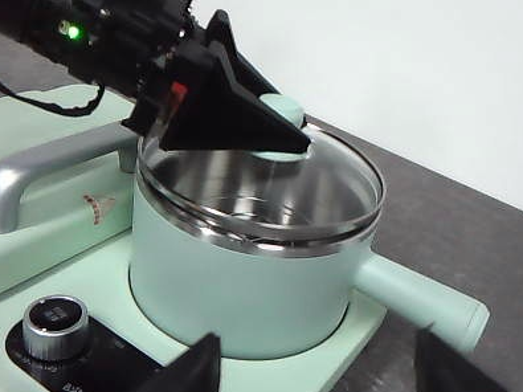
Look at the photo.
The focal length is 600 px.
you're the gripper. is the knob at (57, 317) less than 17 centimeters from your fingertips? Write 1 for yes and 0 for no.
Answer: 0
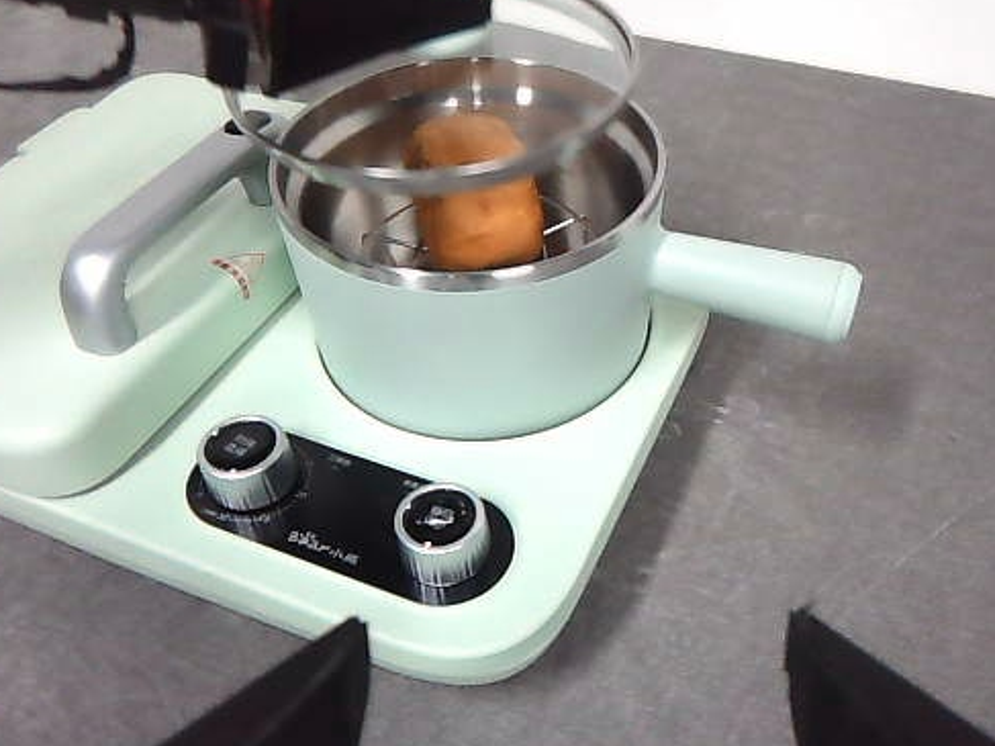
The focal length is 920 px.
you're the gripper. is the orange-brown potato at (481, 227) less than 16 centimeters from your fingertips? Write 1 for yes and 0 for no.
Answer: 0
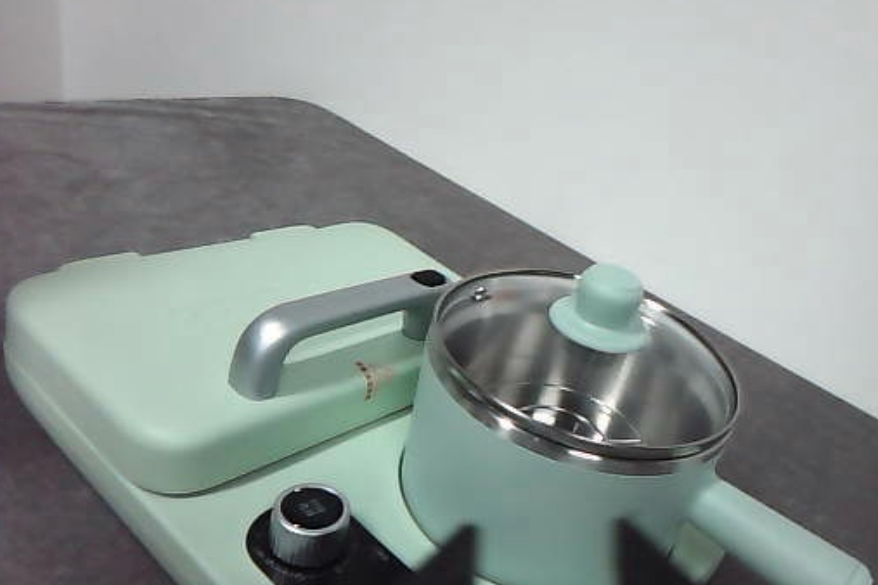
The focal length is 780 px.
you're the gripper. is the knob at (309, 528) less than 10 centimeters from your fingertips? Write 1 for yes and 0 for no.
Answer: 0
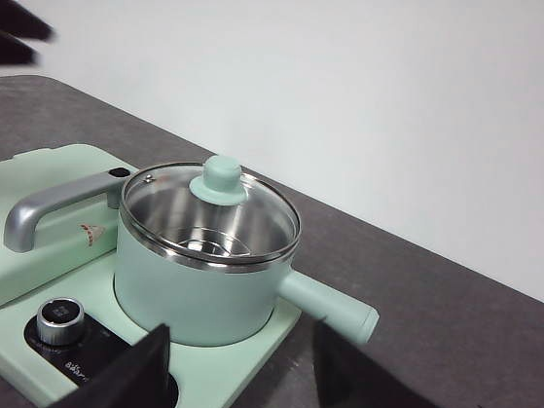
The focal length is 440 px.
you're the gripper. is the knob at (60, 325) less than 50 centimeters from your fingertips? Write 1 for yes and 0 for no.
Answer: 1
